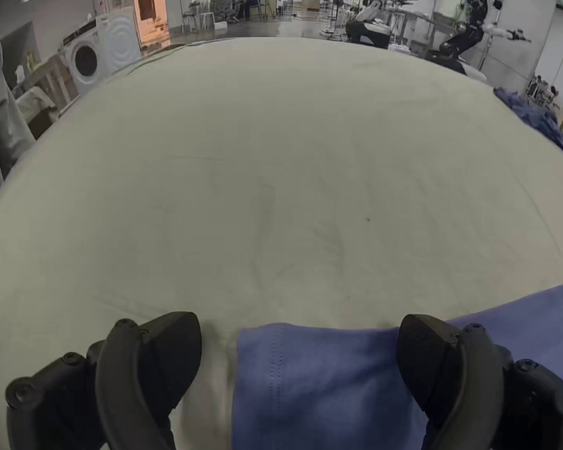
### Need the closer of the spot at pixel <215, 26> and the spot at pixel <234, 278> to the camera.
spot at pixel <234, 278>

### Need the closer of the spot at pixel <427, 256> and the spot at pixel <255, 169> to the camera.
spot at pixel <427, 256>

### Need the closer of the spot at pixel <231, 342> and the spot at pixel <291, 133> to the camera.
spot at pixel <231, 342>

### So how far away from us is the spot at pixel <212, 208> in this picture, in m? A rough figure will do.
0.14

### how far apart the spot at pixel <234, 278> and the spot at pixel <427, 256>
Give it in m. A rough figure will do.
0.11

